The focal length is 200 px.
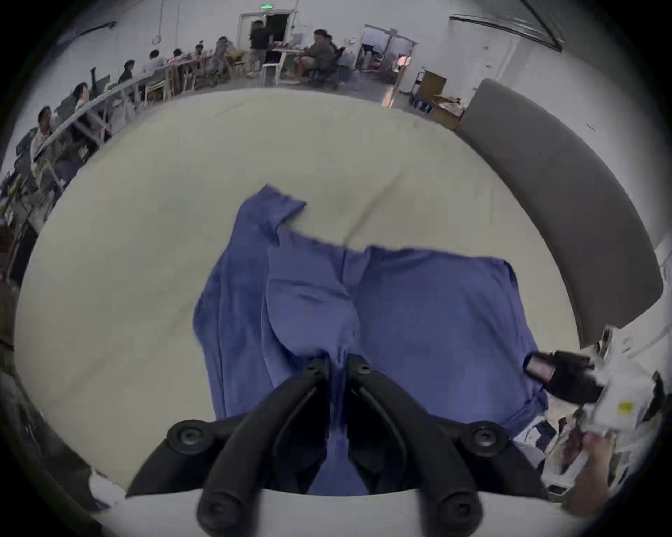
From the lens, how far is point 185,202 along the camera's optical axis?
0.263 metres

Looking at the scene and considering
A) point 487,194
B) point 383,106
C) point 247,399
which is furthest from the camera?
point 383,106

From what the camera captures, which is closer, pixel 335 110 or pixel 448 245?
pixel 448 245

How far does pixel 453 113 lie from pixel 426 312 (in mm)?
4847

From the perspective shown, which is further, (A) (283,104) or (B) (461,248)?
(A) (283,104)

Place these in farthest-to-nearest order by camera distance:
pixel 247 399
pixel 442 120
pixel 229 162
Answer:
1. pixel 442 120
2. pixel 229 162
3. pixel 247 399

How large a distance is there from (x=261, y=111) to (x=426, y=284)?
0.707m

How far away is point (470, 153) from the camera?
0.794m

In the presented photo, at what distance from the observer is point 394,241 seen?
12.27 inches

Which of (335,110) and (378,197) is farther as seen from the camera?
(335,110)

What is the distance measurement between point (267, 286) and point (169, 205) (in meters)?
0.271

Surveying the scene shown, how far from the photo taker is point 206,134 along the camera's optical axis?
15.05 inches

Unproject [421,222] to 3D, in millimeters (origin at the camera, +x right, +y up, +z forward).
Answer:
(163, 89, 354)

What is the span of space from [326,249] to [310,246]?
2.3 cm

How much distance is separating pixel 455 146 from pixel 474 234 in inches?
28.25

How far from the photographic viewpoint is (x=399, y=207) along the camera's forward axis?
1.184 ft

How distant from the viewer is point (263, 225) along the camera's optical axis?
9.95 inches

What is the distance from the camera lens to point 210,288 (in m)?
0.207

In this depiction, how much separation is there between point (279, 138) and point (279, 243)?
1.162 ft

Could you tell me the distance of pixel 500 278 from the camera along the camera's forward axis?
32.8 centimetres

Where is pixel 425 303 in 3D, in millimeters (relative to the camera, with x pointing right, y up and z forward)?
(102, -40, 213)

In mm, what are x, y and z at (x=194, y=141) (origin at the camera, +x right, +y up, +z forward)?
(-365, 329, 359)

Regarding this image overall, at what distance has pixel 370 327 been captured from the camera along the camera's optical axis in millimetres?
185
